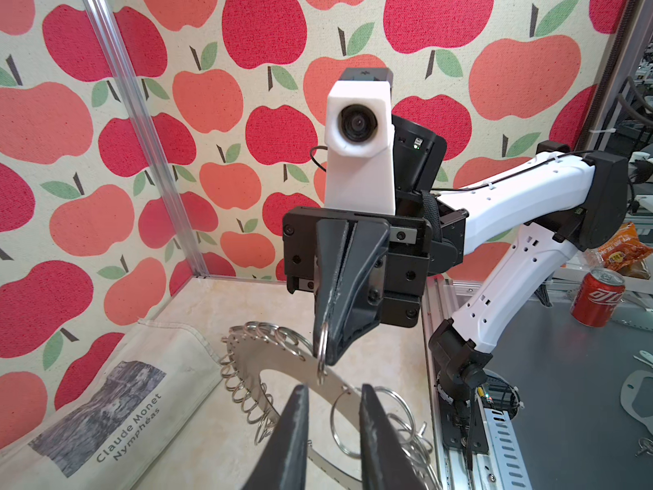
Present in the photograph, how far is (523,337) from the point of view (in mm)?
603

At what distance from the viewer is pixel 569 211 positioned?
0.353 metres

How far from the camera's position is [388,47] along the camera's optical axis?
53.6 cm

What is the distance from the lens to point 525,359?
0.563 metres

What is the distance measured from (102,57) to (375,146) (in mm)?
819

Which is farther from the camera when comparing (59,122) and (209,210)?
(209,210)

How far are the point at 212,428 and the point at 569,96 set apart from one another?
35.37 inches

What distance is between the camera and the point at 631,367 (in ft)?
1.722

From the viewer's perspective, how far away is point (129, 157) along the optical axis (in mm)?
723

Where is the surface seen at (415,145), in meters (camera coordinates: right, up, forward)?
(0.074, 0.078, 0.225)

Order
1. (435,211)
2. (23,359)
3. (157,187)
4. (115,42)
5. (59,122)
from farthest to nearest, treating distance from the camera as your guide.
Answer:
(157,187)
(115,42)
(59,122)
(23,359)
(435,211)

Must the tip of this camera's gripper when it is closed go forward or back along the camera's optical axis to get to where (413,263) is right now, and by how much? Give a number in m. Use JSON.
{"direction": "forward", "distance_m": 0.086}

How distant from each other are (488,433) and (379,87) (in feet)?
1.823

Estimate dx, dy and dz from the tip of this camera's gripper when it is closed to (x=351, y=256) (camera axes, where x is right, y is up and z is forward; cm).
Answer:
(1.2, 4.3, 5.4)

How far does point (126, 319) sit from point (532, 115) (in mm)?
1048

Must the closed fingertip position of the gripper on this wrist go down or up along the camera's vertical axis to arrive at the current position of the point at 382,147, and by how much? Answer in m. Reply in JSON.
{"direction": "up", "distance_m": 0.098}

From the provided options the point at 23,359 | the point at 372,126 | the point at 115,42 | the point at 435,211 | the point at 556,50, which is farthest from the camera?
the point at 115,42

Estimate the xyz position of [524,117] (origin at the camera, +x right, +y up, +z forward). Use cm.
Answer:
(40.5, 24.3, 54.5)

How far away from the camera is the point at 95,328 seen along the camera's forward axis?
0.658 m

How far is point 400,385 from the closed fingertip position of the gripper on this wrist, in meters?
0.521

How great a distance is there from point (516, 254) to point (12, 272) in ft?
2.837

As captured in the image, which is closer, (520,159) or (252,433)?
(252,433)

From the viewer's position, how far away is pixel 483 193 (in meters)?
0.316

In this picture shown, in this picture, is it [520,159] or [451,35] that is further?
[520,159]

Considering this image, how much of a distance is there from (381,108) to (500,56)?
0.549m

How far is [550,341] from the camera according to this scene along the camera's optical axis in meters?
0.588

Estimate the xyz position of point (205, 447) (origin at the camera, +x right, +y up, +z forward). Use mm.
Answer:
(-212, -333, 495)
